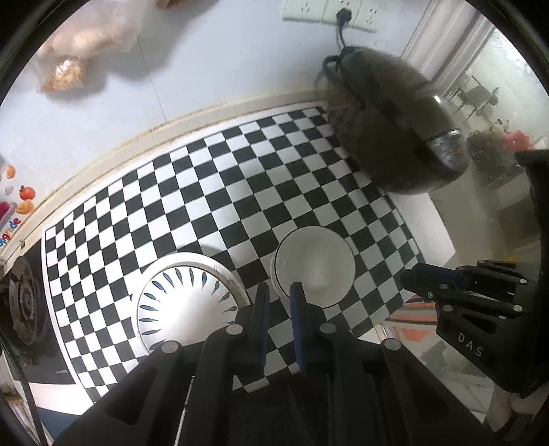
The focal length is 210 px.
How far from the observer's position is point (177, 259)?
295 mm

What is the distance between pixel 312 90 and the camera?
45.6 centimetres

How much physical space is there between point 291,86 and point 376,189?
0.32m

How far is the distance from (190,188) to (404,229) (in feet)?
1.49

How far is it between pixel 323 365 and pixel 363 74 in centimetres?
37.3

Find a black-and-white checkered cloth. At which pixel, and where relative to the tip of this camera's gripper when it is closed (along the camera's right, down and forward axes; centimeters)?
[213, 191], offset (-11.5, -10.7, 24.8)

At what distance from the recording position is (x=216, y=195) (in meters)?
0.38

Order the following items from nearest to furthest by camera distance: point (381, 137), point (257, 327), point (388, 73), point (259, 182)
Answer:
point (257, 327) → point (388, 73) → point (381, 137) → point (259, 182)

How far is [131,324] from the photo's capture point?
287mm

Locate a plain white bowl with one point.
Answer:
[314,268]

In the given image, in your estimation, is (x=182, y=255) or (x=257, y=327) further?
(x=182, y=255)

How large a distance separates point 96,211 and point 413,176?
0.64 metres

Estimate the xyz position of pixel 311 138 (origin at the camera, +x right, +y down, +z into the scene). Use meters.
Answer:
(0.084, -0.209, 0.440)

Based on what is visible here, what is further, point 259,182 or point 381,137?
point 259,182

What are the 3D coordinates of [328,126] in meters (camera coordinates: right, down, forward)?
(0.135, -0.256, 0.460)

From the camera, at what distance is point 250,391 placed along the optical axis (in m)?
0.28

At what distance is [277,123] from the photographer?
445 millimetres

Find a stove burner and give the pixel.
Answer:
(24, 302)

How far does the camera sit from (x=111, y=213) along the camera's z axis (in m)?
0.34

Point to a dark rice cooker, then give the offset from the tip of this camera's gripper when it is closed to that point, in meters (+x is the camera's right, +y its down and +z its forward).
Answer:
(394, 120), offset (0.184, -0.203, 0.119)

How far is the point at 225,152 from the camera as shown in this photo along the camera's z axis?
16.04 inches
